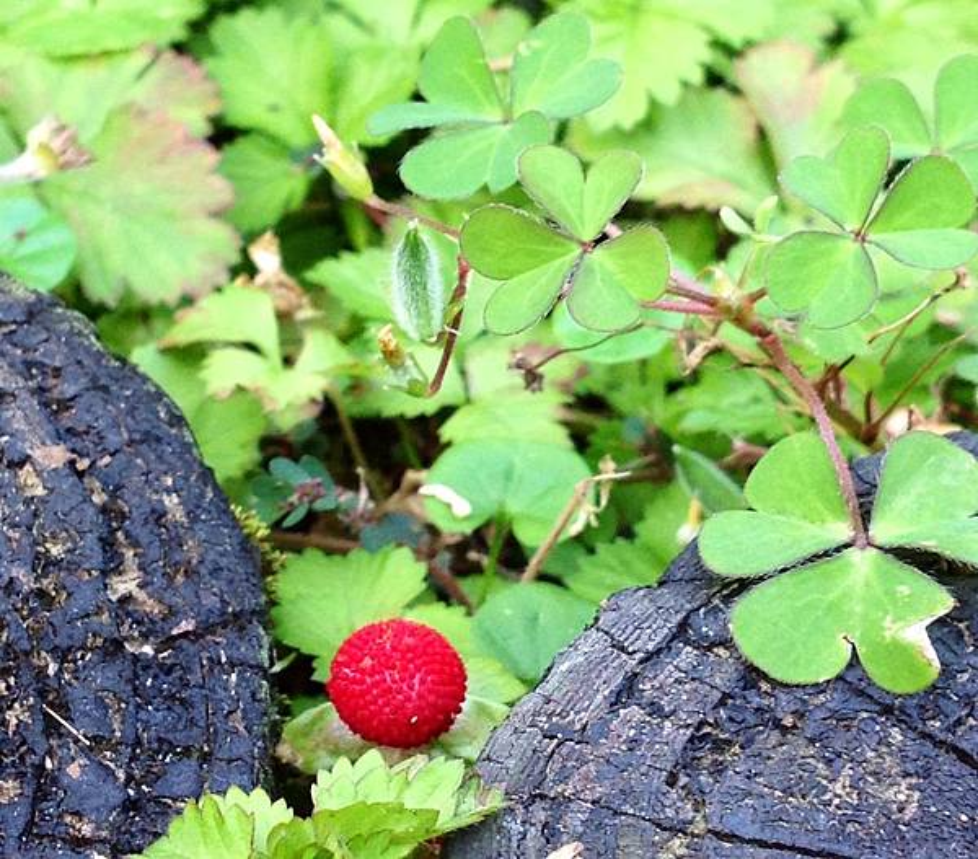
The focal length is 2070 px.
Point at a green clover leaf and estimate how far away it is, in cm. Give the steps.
Position in the image: (483, 108)
Edge pixels: (401, 163), (587, 49)
Apparent size = √((587 − 401)² + (163 − 49)²) = 218 px
Actual size ≈ 2.1 cm
Depth = focal length × actual size / apparent size = 2070 × 2.1 / 218 = 19.9 cm
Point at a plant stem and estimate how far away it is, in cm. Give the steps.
Position in the image: (823, 432)
Edge pixels: (771, 331), (867, 545)
Apparent size = √((867 − 771)² + (545 − 331)²) = 235 px
Actual size ≈ 2.1 cm
Depth = focal length × actual size / apparent size = 2070 × 2.1 / 235 = 18.5 cm
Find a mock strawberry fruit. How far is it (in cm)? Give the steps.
Position in the image: (396, 683)
Edge pixels: (330, 672), (463, 695)
Apparent size = √((463 − 330)² + (695 − 672)²) = 135 px
Actual size ≈ 1.1 cm
Depth = focal length × actual size / apparent size = 2070 × 1.1 / 135 = 16.9 cm
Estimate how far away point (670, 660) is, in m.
0.161
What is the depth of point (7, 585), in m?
0.167
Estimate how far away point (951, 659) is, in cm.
15.9
